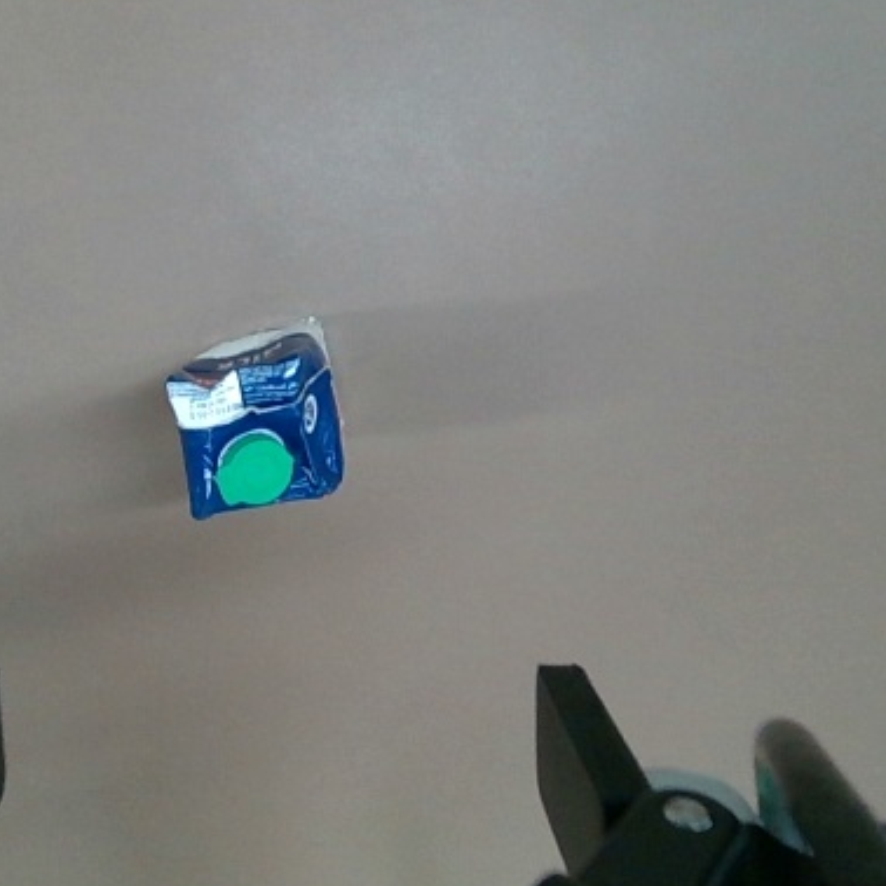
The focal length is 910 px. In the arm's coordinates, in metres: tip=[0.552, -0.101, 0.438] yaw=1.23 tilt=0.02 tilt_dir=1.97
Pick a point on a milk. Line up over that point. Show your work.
Milk: at (256, 446)
Going straight down, the gripper lands at: (290, 431)
Offset right in the picture ≈ -0.015 m
Offset up in the picture ≈ -0.005 m
Picture right, in the arm's axes = (cos(yaw), sin(yaw)) = (cos(1.23), sin(1.23)) = (0.334, 0.942)
Picture up, in the arm's axes = (-sin(yaw), cos(yaw)) = (-0.942, 0.334)
Move = offset right × picture right + offset up × picture up = -0.015 × (0.334, 0.942) + (-0.005) × (-0.942, 0.334) = (0.000, -0.016) m
Target = tip + move = (0.552, -0.101) + (0.000, -0.016) = (0.552, -0.117) m
Length of the move = √(0.000² + (-0.016)²) = 0.016 m
Lined up before the move (within 0.02 m)? 0.016 < 0.02, so yes
